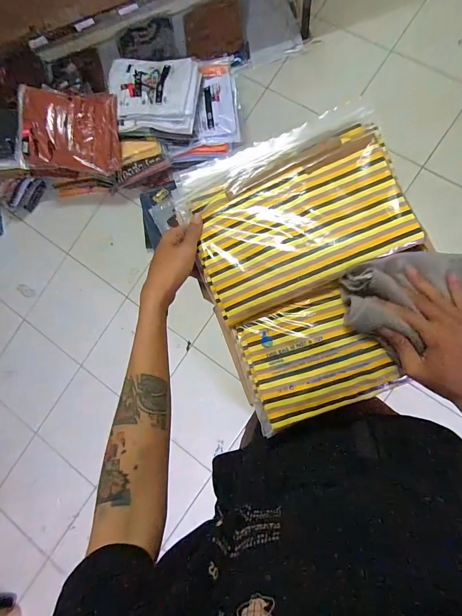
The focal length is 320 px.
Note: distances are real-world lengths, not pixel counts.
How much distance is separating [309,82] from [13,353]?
1.973 meters

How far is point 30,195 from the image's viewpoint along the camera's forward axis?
5.160 feet

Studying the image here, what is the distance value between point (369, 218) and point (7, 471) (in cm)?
206.7

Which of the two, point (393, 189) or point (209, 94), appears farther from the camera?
point (209, 94)

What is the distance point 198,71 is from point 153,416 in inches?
57.83

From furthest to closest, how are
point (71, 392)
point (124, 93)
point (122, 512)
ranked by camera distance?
point (71, 392) > point (124, 93) > point (122, 512)

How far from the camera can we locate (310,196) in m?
0.439

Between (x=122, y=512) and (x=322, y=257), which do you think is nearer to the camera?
(x=122, y=512)

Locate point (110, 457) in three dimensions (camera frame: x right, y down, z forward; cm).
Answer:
(-12.3, 15.2, 32.9)

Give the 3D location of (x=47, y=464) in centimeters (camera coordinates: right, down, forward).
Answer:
(-91.7, 78.0, 161.0)

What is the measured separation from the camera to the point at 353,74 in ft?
4.819

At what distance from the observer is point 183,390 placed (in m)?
1.476

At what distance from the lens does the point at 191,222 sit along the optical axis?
466mm

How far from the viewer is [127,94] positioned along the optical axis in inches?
50.94

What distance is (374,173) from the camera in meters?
0.429

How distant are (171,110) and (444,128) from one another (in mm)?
1285

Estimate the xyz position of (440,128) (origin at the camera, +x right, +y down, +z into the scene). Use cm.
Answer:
(100.3, -85.7, 154.3)

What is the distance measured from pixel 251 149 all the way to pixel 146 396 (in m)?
0.377

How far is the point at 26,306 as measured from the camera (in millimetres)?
1685

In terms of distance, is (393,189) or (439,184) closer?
(393,189)

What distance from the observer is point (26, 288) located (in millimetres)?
1675

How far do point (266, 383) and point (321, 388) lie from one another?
7.3 cm

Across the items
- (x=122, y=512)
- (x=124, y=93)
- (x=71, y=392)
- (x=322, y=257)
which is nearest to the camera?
(x=122, y=512)
